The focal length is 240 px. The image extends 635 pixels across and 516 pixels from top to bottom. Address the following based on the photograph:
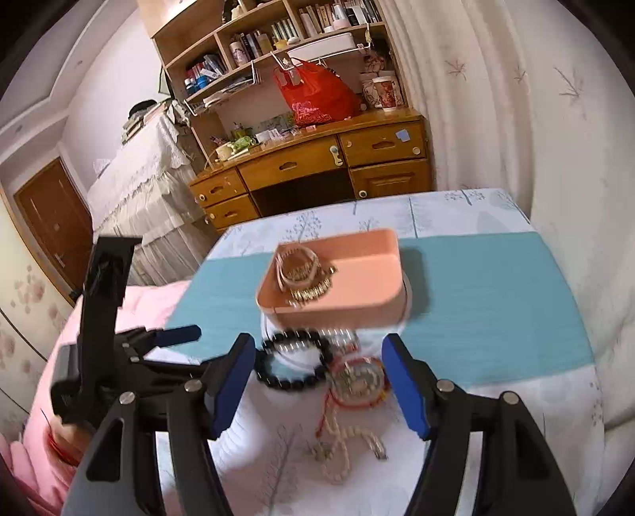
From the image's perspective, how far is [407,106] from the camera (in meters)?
0.90

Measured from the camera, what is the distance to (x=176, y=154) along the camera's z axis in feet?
3.73

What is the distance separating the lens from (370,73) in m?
0.94

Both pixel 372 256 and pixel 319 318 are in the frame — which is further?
pixel 372 256

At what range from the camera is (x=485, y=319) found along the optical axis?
0.725 feet

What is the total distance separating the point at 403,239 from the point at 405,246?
1.7cm

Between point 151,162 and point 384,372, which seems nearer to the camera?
point 384,372

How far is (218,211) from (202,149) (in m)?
0.44

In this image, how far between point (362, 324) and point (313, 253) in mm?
137

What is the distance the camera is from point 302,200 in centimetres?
149.7

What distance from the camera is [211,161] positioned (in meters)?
1.28

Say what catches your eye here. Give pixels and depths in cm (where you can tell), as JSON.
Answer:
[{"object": "red-corded pendant", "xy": [356, 381], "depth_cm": 22.4}, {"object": "pearl strand", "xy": [342, 449]}, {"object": "wooden desk", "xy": [317, 166], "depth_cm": 97.4}]

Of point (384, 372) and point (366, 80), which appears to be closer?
point (384, 372)

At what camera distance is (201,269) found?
1.662 ft

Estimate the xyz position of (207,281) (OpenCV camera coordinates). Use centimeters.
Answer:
(-22.6, 1.7, 46.1)

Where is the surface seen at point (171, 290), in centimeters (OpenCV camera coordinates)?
(-52.4, 6.2, 75.2)

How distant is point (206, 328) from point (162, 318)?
0.43m

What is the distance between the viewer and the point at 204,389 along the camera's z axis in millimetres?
72
